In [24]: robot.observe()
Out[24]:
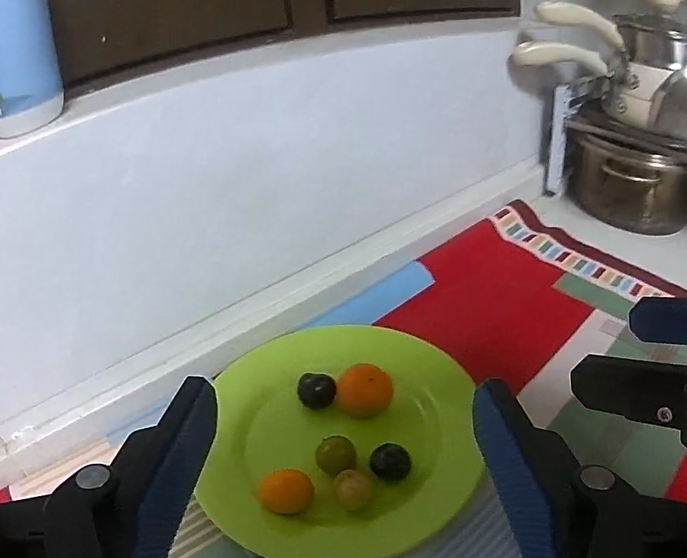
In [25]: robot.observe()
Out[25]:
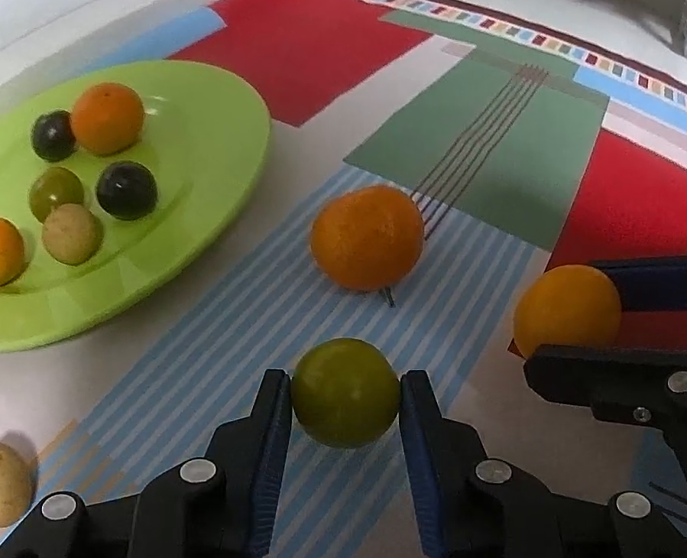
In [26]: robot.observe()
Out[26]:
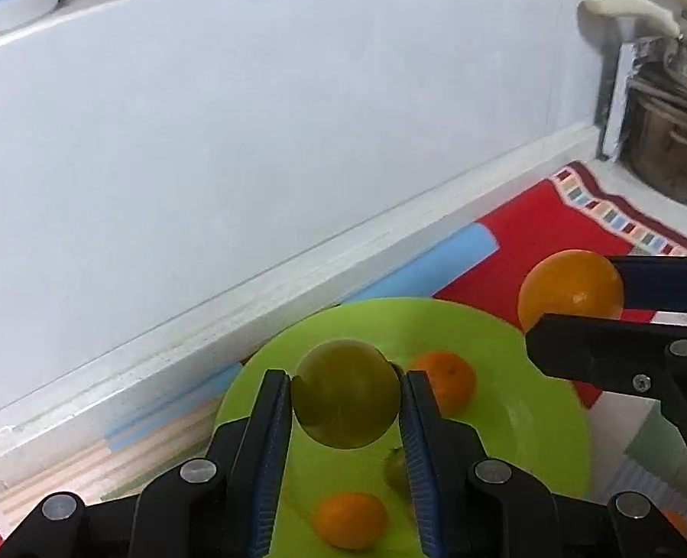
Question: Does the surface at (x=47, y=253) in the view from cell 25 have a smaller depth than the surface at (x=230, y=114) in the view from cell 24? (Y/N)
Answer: Y

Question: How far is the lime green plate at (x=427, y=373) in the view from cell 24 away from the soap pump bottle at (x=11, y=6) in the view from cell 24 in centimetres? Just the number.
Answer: 39.5

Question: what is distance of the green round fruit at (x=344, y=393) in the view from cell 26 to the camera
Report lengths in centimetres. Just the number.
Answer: 11.2

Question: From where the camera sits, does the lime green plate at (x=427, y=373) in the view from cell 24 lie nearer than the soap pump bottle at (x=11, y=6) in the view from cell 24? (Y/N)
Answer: N

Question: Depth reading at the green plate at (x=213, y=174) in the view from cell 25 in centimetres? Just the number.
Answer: 20.3

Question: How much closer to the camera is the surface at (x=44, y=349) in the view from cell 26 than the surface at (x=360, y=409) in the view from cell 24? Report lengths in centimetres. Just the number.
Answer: 11.0

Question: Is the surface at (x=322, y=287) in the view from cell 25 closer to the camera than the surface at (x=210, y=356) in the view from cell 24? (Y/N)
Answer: Y

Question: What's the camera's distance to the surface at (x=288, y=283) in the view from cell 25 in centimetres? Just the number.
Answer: 18.1

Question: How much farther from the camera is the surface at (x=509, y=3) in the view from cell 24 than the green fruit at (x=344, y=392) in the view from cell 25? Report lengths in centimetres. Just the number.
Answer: 44.4

